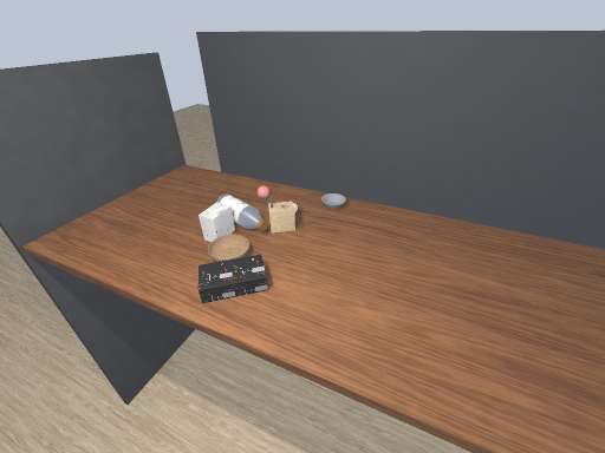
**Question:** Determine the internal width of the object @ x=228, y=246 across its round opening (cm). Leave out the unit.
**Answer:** 10

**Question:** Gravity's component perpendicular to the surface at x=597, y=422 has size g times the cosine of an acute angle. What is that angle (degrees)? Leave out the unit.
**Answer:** 0

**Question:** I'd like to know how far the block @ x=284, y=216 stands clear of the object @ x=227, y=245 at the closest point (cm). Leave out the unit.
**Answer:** 9

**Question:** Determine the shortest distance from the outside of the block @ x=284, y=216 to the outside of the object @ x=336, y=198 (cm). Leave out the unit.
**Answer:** 12

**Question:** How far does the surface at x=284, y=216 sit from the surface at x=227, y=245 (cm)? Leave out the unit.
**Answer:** 18

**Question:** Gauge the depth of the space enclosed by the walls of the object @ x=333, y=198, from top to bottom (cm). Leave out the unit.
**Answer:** 2

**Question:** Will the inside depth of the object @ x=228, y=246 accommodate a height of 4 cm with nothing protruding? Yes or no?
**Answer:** No

